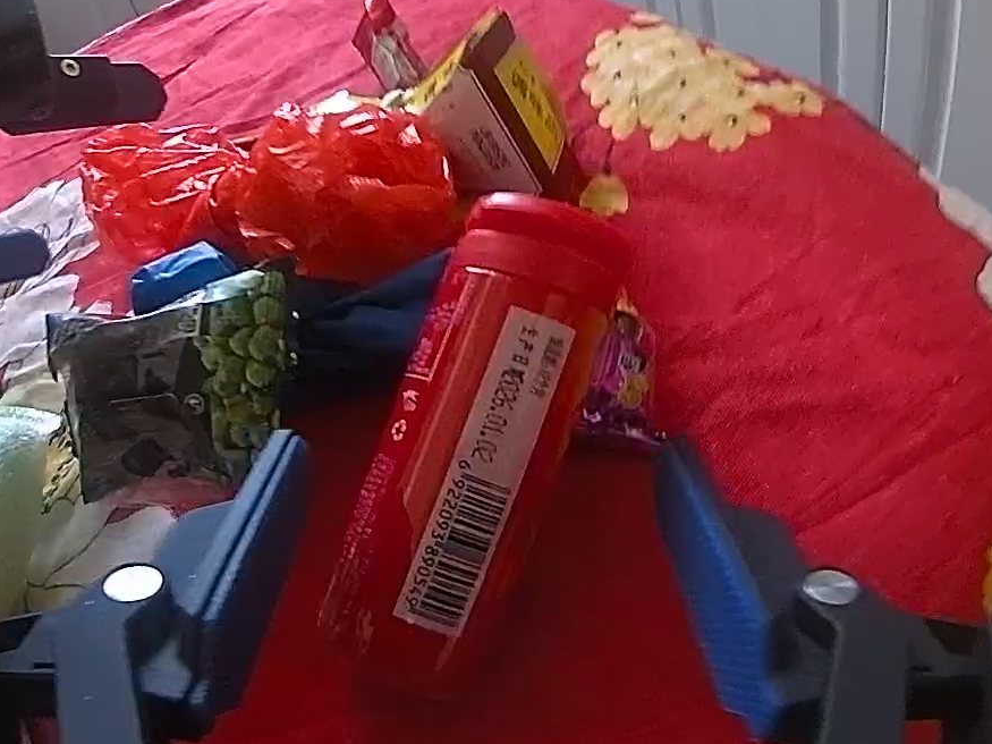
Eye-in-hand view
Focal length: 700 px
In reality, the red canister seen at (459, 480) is 1.2in wide.
